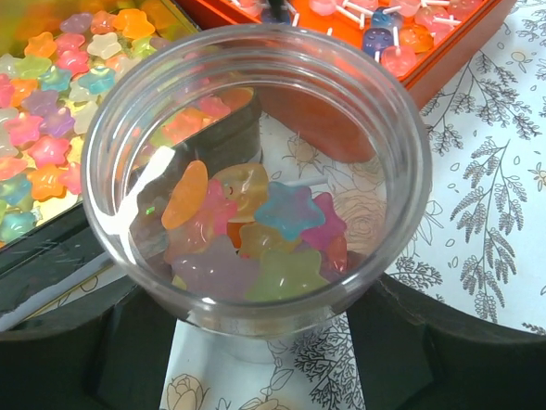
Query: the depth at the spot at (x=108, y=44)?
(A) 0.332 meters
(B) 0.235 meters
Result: B
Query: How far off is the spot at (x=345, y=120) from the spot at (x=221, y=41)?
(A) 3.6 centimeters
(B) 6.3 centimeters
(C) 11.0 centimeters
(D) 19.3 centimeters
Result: A
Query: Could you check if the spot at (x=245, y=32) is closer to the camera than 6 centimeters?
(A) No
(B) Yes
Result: A
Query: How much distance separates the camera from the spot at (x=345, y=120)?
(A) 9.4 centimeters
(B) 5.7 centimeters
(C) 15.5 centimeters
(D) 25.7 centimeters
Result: A
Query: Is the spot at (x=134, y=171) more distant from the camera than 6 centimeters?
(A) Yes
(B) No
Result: A
